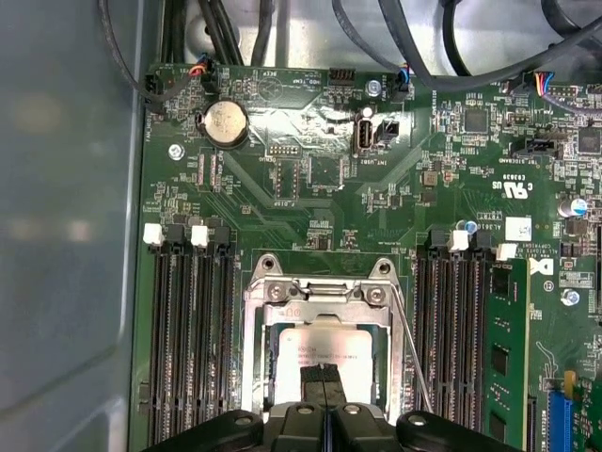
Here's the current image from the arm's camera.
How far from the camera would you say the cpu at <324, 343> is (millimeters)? 170 millimeters.
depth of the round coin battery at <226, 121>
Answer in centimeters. 17.5 centimeters.
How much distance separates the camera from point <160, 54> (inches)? 7.6 inches.
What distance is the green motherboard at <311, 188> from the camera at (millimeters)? 181 millimeters.
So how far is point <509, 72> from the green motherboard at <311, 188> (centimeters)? 10.9 centimeters.
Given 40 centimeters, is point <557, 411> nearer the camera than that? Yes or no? Yes.
